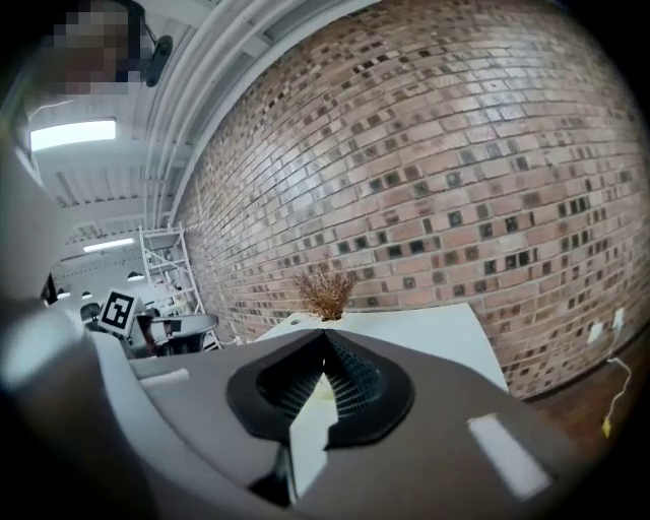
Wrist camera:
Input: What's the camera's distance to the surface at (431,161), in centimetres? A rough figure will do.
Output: 39 centimetres
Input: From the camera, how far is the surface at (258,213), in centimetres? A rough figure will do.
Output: 83 centimetres
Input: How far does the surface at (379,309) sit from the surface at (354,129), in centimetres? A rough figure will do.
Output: 71 centimetres
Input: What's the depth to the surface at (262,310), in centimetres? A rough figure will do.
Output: 100 centimetres
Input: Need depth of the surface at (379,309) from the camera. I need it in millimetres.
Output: 581 millimetres
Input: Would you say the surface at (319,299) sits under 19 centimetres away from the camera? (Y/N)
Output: N
